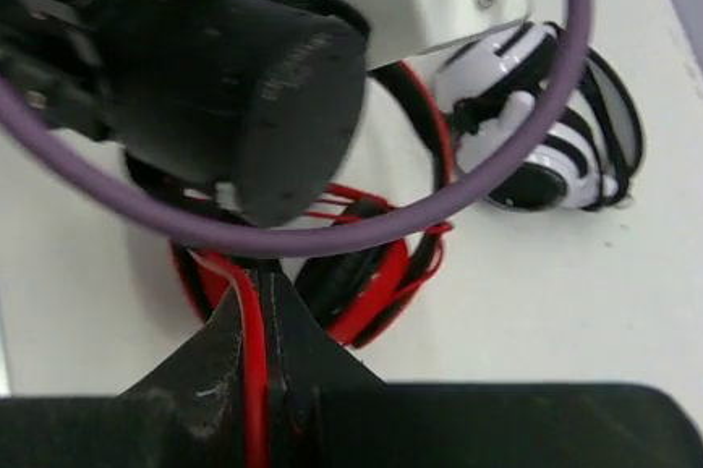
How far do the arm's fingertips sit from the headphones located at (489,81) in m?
0.361 m
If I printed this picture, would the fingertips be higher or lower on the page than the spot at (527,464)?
higher
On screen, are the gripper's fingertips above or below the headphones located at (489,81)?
below
